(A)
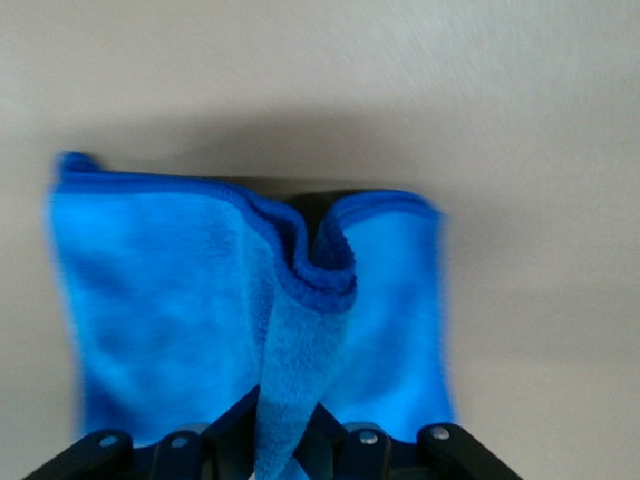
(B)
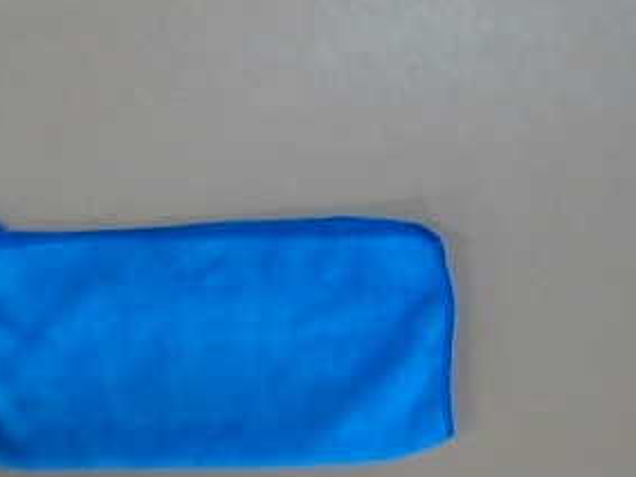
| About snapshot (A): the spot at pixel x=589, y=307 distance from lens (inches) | 7.5 |
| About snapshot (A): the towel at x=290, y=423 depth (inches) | 4.9 |
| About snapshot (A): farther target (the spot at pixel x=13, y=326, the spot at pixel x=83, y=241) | spot at pixel x=13, y=326 |
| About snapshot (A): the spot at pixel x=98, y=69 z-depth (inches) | 6.8 |
